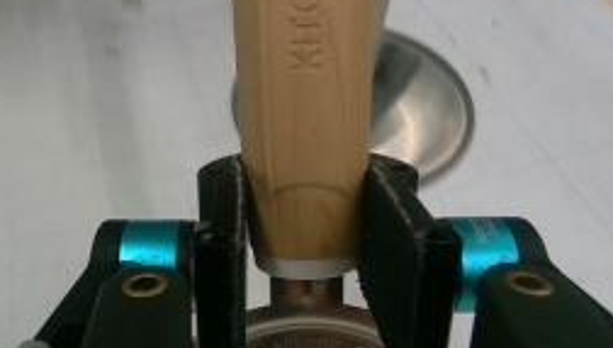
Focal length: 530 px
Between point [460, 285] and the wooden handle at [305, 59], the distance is 4.0 centimeters.
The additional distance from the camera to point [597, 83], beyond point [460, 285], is 28.6 centimeters.
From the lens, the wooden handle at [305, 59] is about 8.3 centimeters away.
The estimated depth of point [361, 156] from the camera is 8.9 centimeters.
